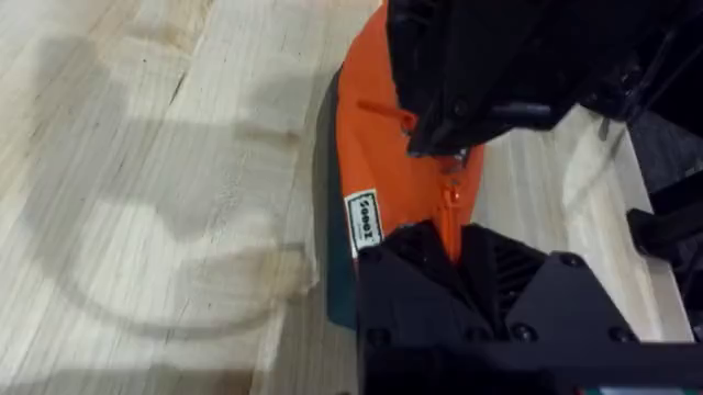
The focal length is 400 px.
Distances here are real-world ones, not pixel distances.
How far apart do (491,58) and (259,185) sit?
191mm

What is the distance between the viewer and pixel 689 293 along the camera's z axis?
1.223 feet

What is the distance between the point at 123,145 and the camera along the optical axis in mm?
246

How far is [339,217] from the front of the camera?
0.262 meters

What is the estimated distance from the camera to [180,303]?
0.713 ft

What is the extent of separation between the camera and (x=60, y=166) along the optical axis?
0.228 meters

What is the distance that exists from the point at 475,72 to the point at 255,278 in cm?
17.6

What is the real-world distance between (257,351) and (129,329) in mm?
66

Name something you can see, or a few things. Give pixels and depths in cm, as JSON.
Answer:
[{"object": "bag", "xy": [368, 164], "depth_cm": 21.2}]

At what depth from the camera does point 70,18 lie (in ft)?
0.896

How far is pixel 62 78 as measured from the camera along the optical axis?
252mm

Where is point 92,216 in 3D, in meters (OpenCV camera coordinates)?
(-0.142, 0.008, 0.222)

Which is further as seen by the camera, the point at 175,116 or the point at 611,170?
the point at 611,170

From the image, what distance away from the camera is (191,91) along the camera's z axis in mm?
279

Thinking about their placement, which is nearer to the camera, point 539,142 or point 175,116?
point 175,116

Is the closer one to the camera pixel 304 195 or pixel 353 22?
pixel 304 195

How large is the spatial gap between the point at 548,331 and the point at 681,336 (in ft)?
1.014

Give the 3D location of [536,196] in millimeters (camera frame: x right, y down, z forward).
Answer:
(165, -4, 351)
